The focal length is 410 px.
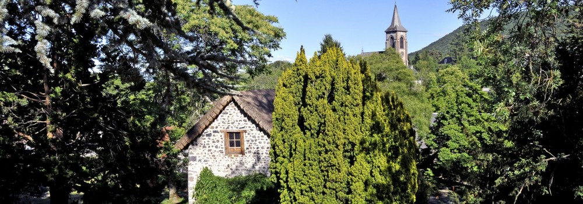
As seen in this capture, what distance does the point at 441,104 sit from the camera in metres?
23.9

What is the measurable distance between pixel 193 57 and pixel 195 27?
1485 centimetres

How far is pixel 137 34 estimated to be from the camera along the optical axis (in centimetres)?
416

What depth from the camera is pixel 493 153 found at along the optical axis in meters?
9.14

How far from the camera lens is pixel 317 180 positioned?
29.6ft

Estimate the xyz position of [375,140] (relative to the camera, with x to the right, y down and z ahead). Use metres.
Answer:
(1.86, 0.85, 9.03)

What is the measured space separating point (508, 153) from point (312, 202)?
438 centimetres

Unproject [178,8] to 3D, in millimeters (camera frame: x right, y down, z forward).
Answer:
(-5019, -4163, 18062)

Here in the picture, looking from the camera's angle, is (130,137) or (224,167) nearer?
(130,137)

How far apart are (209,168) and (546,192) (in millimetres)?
11502

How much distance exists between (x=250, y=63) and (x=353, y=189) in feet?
18.3

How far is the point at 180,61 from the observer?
4234mm

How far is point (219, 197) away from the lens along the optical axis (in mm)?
14719

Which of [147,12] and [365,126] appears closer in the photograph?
[147,12]

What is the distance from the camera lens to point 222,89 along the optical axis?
14.6 ft

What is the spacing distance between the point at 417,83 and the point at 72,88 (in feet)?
122

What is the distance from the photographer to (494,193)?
29.2ft

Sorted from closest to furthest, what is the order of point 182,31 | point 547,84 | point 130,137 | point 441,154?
point 182,31
point 130,137
point 547,84
point 441,154

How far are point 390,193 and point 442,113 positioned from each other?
15.4m

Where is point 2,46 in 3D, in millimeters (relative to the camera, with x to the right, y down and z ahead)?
(-2443, -465, 3426)

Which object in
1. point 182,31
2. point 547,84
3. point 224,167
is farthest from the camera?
point 224,167

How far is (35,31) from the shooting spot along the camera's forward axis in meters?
4.58
